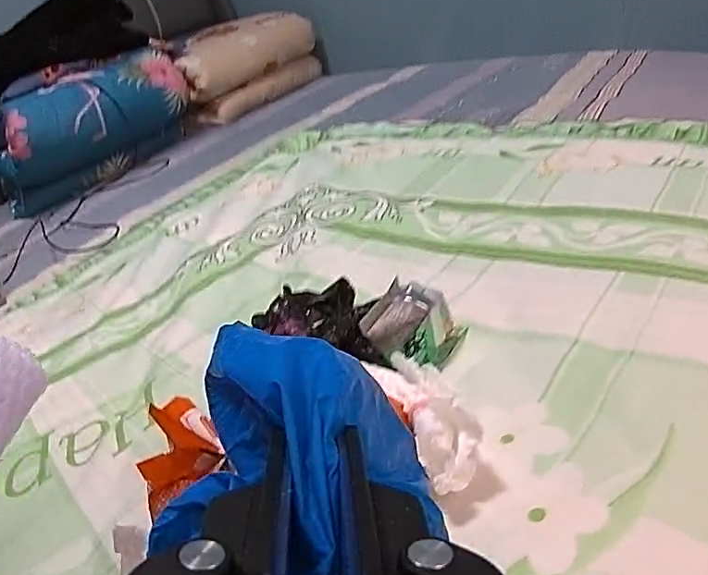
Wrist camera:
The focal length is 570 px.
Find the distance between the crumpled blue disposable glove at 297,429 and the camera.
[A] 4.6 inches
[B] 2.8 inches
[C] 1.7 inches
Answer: [A] 4.6 inches
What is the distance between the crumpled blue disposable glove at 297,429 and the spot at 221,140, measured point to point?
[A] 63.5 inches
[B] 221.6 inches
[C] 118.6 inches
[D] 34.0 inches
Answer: [A] 63.5 inches
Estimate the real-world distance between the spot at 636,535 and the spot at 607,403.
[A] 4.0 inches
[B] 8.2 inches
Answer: [A] 4.0 inches
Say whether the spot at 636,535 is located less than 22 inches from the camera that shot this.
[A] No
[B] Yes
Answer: [B] Yes
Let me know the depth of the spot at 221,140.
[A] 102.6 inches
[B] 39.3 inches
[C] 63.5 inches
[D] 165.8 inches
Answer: [C] 63.5 inches
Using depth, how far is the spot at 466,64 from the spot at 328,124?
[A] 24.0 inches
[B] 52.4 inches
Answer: [A] 24.0 inches
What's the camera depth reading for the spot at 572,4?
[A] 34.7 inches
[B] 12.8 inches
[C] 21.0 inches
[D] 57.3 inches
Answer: [D] 57.3 inches
